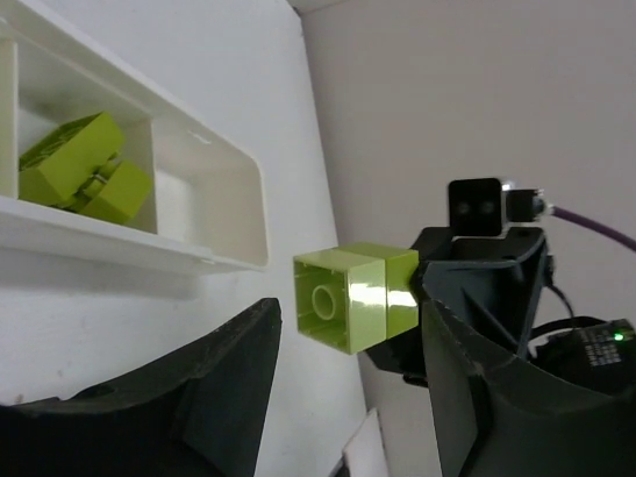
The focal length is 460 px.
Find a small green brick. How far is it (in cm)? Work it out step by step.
Position in the image: (340, 285)
Edge pixels: (340, 250), (340, 349)
Apparent size = 349 - 250 = 99 px
Physical size ~ 3.7 cm
Distance = focal length * physical size / apparent size = 460 * 3.7 / 99 = 17.2 cm
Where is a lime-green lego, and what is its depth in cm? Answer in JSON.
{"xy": [63, 161], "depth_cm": 22.0}
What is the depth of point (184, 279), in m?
0.353
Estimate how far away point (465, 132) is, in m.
0.768
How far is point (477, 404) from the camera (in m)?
0.080
